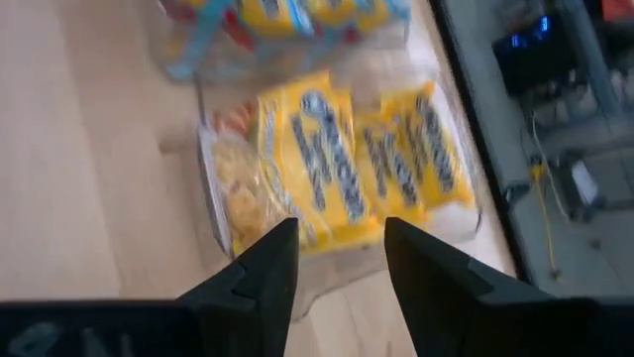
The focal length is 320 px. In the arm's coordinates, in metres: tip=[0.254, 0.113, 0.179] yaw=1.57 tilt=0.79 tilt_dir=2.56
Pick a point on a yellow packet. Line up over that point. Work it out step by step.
Yellow packet: pixel (443, 183)
Spot straight below the gripper: (216, 254)
Offset right in the image ≈ 0.187 m
Offset up in the image ≈ 0.067 m
Image right, in the arm's axes = (cos(yaw), sin(yaw)) = (cos(1.57), sin(1.57)) = (0.001, 1.000)
Image up, in the arm's axes = (-sin(yaw), cos(yaw)) = (-1.000, 0.001)
Move = offset right × image right + offset up × image up = 0.187 × (0.001, 1.000) + 0.067 × (-1.000, 0.001) = (-0.067, 0.187) m
Target = tip + move = (0.254, 0.113) + (-0.067, 0.187) = (0.187, 0.300) m
Length of the move = √((-0.067)² + 0.187²) = 0.199 m
Lined up already (within 0.02 m)? 0.199 ≥ 0.02, so no
